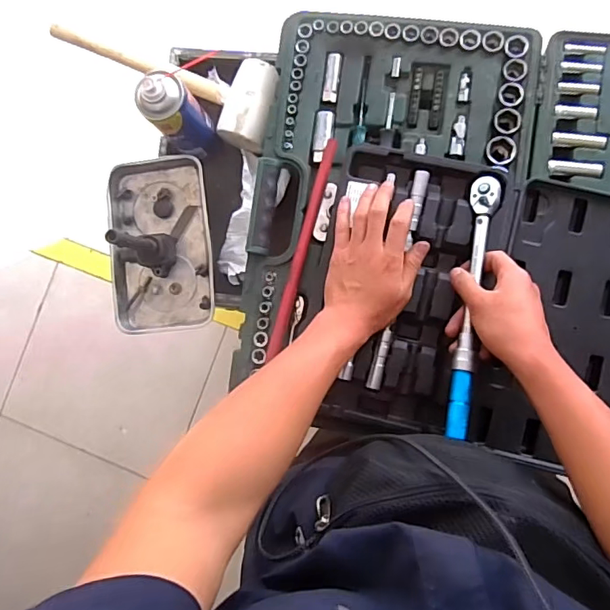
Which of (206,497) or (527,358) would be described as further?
(527,358)

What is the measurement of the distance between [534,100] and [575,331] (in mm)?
287

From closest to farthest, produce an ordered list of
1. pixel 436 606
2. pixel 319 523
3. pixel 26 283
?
1. pixel 436 606
2. pixel 319 523
3. pixel 26 283

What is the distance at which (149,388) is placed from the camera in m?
1.50

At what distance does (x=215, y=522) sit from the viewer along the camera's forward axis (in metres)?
0.35

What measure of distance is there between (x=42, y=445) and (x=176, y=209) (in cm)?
122.7

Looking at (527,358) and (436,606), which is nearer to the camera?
(436,606)

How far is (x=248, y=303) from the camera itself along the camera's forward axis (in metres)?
0.63

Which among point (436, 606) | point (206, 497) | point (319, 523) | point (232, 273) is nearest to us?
point (436, 606)

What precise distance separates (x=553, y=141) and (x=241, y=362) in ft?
1.58

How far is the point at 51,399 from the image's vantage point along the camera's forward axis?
159.6cm

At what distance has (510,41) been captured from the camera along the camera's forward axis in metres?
0.59

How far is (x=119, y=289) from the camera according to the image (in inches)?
26.90

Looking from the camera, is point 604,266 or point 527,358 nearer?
point 527,358

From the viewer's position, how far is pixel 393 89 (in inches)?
24.74

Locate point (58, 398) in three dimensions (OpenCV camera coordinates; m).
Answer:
(-0.773, 0.294, 1.591)

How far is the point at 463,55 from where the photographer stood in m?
0.61

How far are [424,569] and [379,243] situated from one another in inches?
13.01

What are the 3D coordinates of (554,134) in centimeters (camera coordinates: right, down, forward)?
(31.4, -21.4, 59.2)

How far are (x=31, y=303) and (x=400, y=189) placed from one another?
1439mm

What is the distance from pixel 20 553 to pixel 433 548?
161.6 cm

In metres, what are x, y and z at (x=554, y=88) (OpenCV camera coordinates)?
(0.313, -0.271, 0.590)

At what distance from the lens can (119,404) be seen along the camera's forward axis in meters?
1.52
